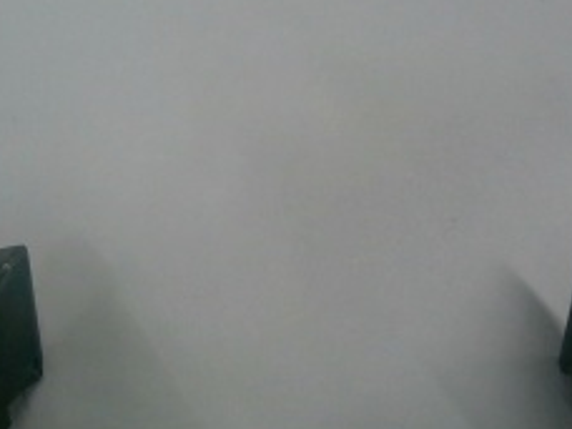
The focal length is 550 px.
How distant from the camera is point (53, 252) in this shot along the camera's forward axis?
11.0 centimetres

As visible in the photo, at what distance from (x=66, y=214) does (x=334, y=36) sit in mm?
79

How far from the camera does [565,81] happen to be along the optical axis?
0.454ft

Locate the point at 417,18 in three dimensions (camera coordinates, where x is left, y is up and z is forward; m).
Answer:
(-0.034, 0.050, 0.145)

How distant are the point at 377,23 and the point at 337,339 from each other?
0.083m

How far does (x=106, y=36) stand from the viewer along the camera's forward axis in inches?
5.34

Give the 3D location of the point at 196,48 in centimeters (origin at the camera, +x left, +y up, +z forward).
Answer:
(2.2, 4.1, 13.6)

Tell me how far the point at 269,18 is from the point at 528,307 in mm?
92

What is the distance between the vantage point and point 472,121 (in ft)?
0.431

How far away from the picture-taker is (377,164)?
125mm

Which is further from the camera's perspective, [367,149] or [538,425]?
[367,149]

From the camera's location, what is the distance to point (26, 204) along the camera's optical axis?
11.4 centimetres

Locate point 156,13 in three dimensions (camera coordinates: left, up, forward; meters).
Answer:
(0.033, 0.052, 0.140)

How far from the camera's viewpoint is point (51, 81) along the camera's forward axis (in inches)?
5.05

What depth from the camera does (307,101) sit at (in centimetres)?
13.1

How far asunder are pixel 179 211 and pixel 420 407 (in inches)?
2.45

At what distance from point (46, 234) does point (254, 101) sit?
2.19 inches

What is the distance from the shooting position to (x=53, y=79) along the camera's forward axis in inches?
5.08

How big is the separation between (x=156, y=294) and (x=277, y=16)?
7.9 cm

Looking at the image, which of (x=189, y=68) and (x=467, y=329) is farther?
(x=189, y=68)
